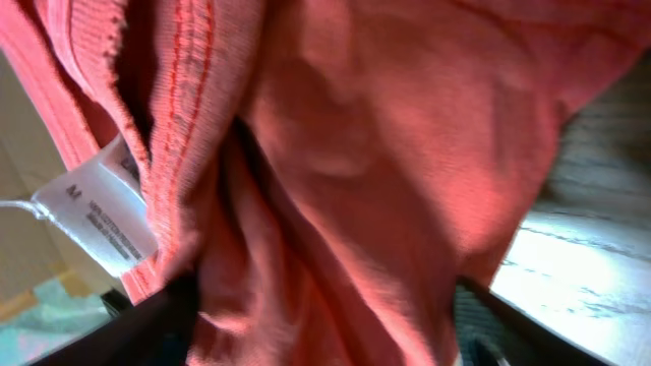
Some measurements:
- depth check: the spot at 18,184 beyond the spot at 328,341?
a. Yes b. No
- a.
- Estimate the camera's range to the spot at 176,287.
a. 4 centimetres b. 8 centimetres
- b.
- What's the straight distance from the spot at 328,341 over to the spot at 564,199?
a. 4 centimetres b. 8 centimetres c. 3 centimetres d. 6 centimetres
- b.
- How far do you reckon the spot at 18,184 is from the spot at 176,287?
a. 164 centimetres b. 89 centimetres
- b.
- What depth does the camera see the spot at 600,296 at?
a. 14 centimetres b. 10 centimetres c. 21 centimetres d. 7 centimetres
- b.
